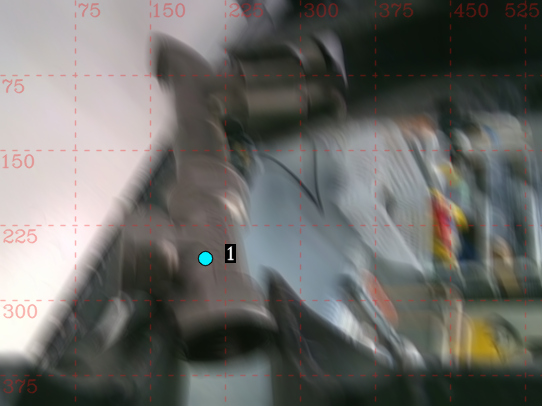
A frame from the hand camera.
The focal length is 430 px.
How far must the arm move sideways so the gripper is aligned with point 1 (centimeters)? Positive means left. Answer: 0.5
